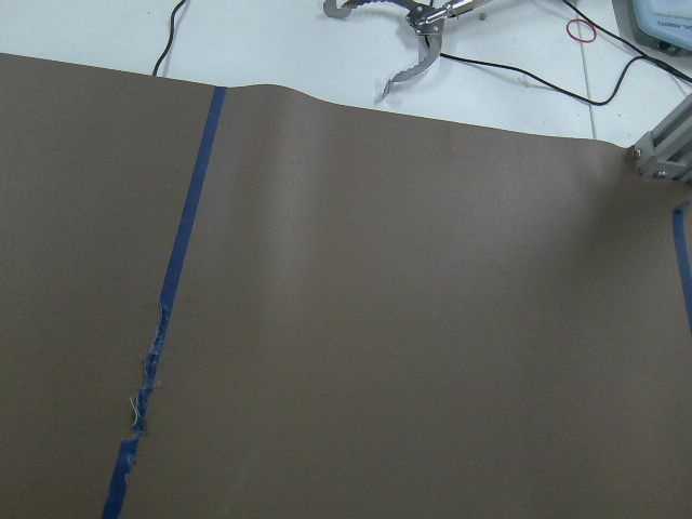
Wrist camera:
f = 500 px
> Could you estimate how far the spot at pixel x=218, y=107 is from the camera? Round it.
0.42m.
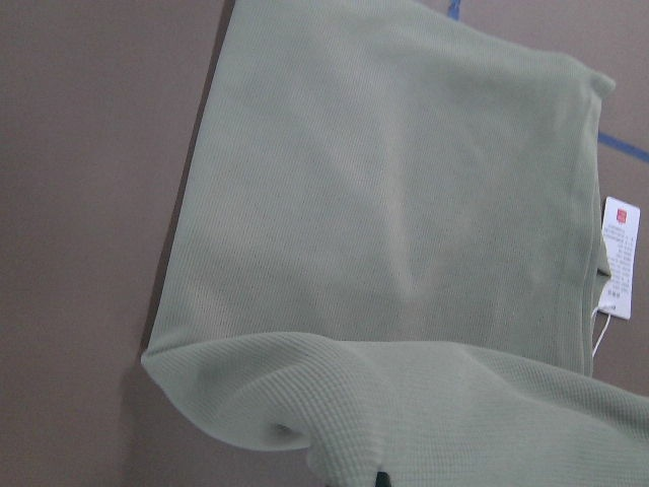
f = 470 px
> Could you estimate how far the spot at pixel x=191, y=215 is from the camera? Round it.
0.30m.
